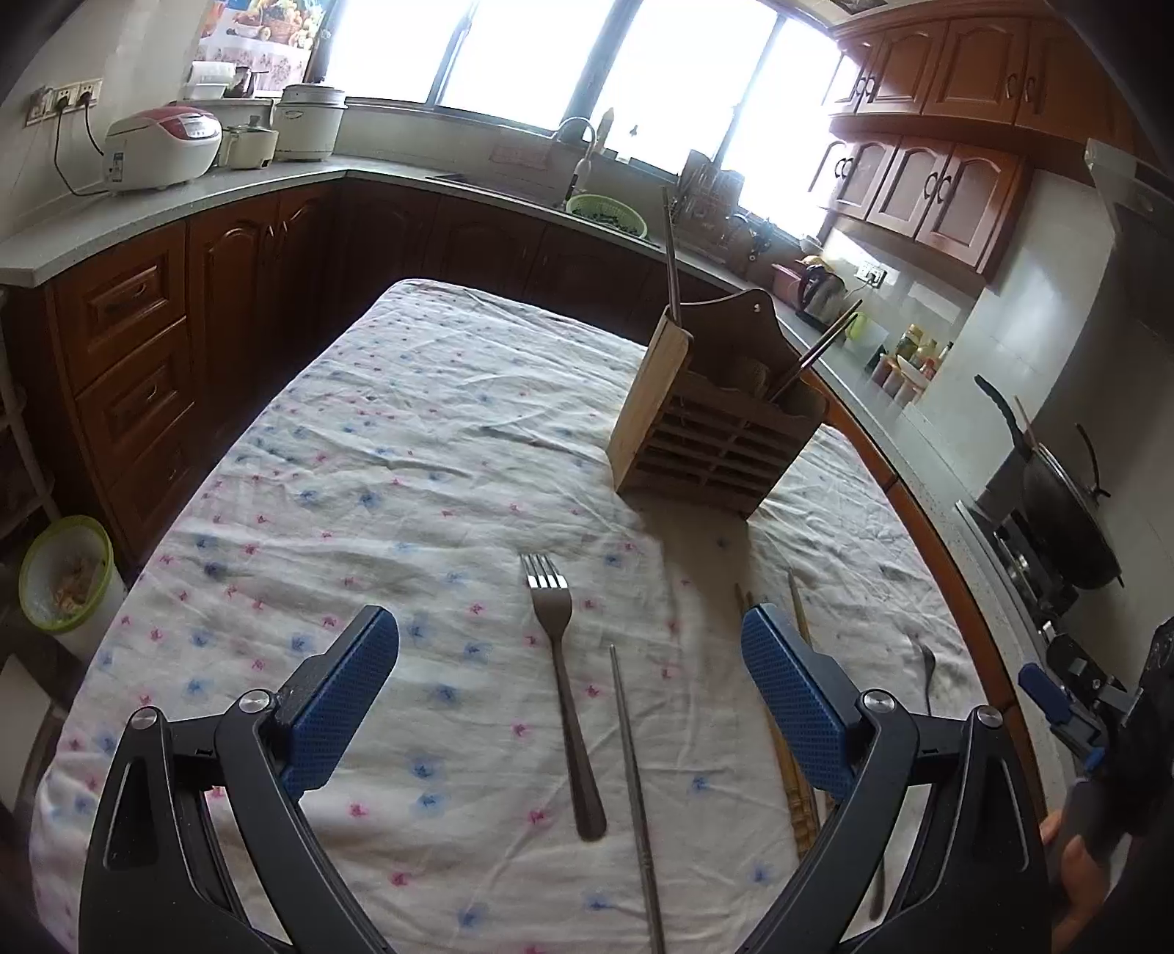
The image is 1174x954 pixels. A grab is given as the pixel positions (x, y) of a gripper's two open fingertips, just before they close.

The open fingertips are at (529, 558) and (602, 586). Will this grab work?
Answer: No

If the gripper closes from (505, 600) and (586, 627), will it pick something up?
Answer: Yes

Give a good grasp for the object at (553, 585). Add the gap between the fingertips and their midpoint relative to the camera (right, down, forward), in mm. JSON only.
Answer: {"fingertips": [[511, 610], [583, 618]], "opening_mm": 44, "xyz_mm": [-10, 76, 252]}

